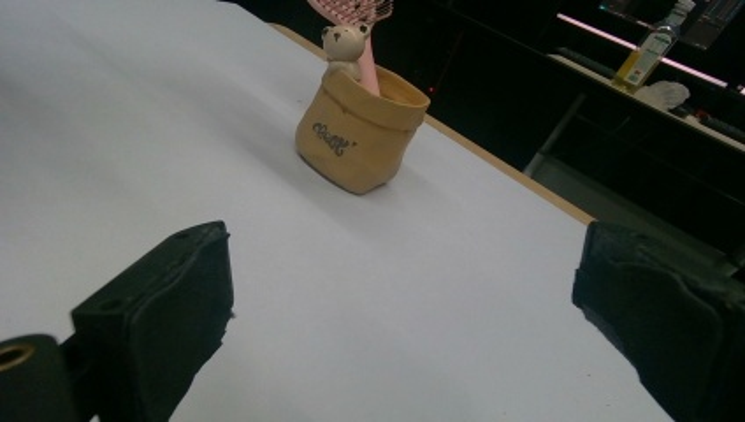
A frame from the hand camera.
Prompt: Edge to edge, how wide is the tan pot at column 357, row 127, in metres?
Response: approximately 0.07 metres

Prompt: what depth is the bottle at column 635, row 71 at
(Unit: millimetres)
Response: approximately 1085 millimetres

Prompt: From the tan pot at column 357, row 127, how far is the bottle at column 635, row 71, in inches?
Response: approximately 46 inches

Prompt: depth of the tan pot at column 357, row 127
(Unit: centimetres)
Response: approximately 26 centimetres

